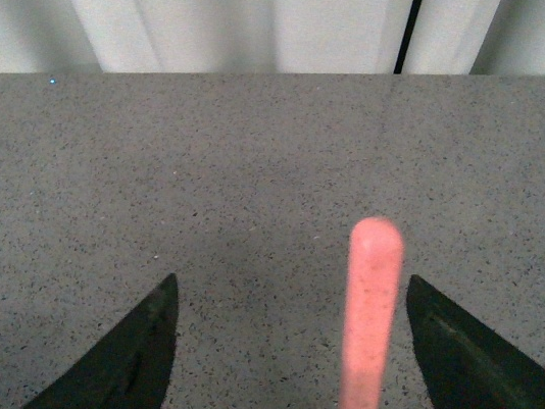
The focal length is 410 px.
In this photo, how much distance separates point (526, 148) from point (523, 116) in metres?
0.038

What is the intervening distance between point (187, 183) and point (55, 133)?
0.476ft

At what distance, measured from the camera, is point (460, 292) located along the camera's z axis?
0.268 metres

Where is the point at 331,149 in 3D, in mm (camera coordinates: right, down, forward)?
(48, -46, 339)

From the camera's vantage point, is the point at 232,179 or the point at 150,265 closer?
the point at 150,265

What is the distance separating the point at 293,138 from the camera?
348mm

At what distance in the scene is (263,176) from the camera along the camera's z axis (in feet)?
1.065

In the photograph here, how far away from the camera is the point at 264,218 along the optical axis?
302 millimetres

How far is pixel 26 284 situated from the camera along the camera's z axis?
0.275m

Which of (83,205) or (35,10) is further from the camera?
(35,10)

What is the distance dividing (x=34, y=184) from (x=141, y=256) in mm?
125

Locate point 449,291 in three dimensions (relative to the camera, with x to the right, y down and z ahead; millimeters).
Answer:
(114, 56, 268)

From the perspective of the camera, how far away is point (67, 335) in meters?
0.254

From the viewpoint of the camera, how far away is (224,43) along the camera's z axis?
1.317ft

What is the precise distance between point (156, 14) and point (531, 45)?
0.351 m

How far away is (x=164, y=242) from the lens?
11.49 inches

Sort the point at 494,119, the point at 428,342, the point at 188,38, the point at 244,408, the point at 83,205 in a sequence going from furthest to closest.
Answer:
1. the point at 188,38
2. the point at 494,119
3. the point at 83,205
4. the point at 244,408
5. the point at 428,342

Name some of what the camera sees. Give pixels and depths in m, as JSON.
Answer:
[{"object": "pinkish-red chopstick", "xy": [369, 325], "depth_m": 0.063}]
